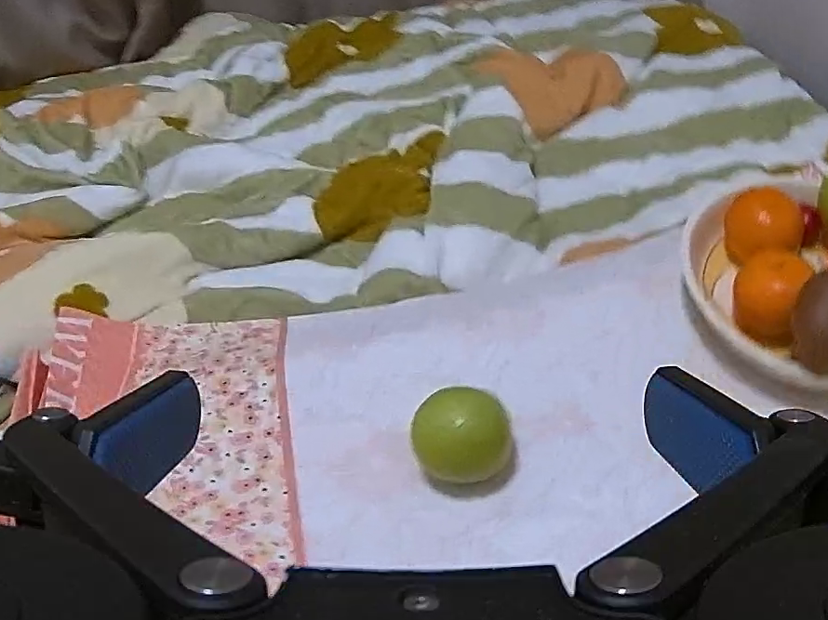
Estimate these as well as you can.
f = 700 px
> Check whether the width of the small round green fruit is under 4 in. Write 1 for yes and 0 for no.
1
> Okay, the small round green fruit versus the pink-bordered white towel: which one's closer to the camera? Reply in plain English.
Between the pink-bordered white towel and the small round green fruit, the nearer to the camera turns out to be the small round green fruit.
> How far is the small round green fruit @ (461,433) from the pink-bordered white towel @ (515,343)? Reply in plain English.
The distance separating the small round green fruit and the pink-bordered white towel is roughly 4.3 in.
